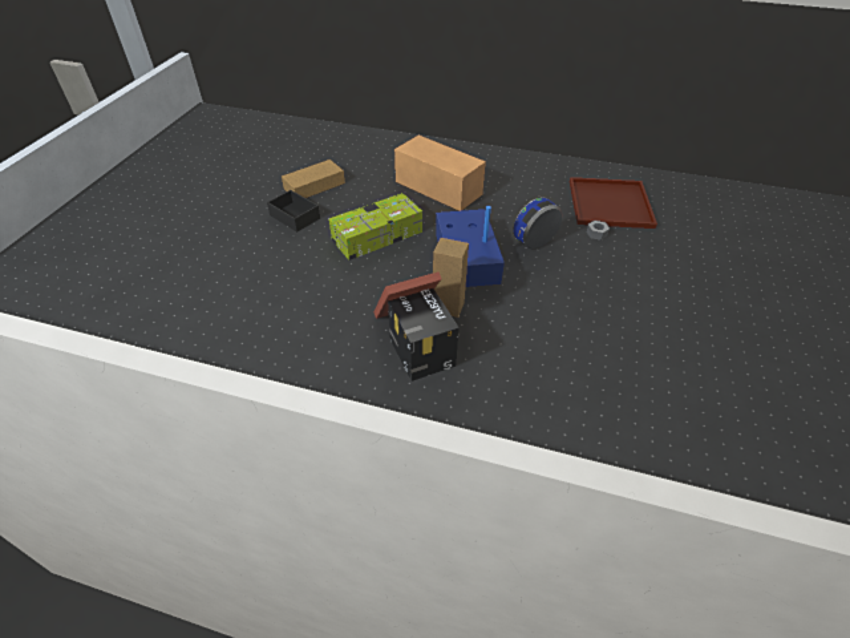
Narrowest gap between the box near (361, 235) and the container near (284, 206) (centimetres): 6.5
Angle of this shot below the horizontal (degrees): 46
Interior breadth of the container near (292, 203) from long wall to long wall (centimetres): 5.2
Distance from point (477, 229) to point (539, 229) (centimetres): 10.6
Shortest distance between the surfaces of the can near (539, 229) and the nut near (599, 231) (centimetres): 6.3
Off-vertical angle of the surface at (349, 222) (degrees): 90
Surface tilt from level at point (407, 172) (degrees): 90
